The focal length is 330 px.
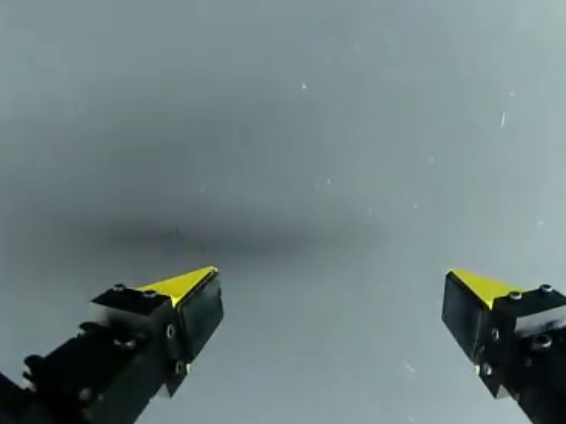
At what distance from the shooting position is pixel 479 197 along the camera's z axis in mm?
222

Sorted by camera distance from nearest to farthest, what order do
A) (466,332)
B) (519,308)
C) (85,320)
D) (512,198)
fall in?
(519,308), (466,332), (85,320), (512,198)

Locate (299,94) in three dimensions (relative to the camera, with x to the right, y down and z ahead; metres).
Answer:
(0.010, -0.079, 0.209)

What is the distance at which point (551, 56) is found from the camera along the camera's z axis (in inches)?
9.15

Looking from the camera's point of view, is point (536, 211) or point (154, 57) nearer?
point (154, 57)

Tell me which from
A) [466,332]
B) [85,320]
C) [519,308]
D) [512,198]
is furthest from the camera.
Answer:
[512,198]

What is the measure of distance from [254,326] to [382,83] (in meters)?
0.193

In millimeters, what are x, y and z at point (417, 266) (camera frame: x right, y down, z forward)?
(95, 42, 218)

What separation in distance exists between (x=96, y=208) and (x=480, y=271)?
0.949ft

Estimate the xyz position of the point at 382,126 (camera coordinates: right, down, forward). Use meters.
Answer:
(0.069, -0.059, 0.215)

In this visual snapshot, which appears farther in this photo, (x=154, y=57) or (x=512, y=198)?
(x=512, y=198)

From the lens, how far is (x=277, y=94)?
20.8 centimetres

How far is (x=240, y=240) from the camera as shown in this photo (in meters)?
0.207

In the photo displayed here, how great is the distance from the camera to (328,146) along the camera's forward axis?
0.694ft

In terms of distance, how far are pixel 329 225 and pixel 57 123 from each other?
0.213 metres

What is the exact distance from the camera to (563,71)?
0.234 m

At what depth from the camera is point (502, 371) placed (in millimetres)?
64

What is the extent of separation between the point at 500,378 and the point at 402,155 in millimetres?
177

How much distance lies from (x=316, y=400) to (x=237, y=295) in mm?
100

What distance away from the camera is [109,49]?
7.75 inches

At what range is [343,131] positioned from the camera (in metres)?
0.212

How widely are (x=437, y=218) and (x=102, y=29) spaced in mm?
295

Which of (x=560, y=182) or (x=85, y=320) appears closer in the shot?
(x=85, y=320)
